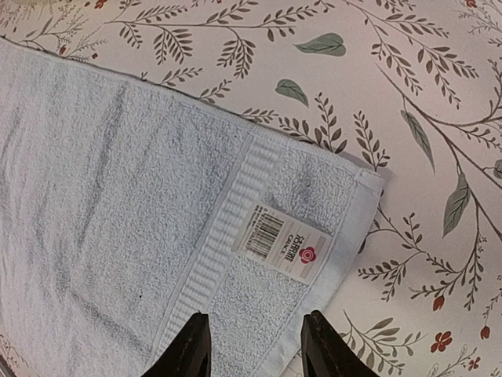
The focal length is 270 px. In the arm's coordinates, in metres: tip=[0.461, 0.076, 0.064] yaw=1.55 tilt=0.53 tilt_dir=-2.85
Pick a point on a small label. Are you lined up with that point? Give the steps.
Small label: pixel (278, 241)
Going straight down, the gripper lands at: (271, 282)
Error right in the image ~ 0.004 m
Error up in the image ~ 0.024 m
Image right, in the arm's axes = (cos(yaw), sin(yaw)) = (cos(1.55), sin(1.55)) = (0.021, 1.000)
Image up, in the arm's axes = (-sin(yaw), cos(yaw)) = (-1.000, 0.021)
Move = error right * image right + error up * image up = 0.004 * (0.021, 1.000) + 0.024 * (-1.000, 0.021) = (-0.024, 0.005) m
Goal = tip + move = (0.461, 0.076) + (-0.024, 0.005) = (0.437, 0.081) m
Distance to move = sqrt((-0.024)**2 + 0.005**2) = 0.025 m
Lined up (within 0.02 m)? 0.025 >= 0.02, so no
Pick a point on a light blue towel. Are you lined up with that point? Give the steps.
Light blue towel: pixel (131, 182)
Going straight down, the gripper lands at: (271, 282)
Error right in the image ~ -0.094 m
Error up in the image ~ 0.061 m
Image right, in the arm's axes = (cos(yaw), sin(yaw)) = (cos(1.55), sin(1.55)) = (0.021, 1.000)
Image up, in the arm's axes = (-sin(yaw), cos(yaw)) = (-1.000, 0.021)
Move = error right * image right + error up * image up = -0.094 * (0.021, 1.000) + 0.061 * (-1.000, 0.021) = (-0.063, -0.093) m
Goal = tip + move = (0.461, 0.076) + (-0.063, -0.093) = (0.398, -0.017) m
Distance to move = sqrt((-0.063)**2 + (-0.093)**2) = 0.112 m
Lined up (within 0.02 m)? 0.112 >= 0.02, so no
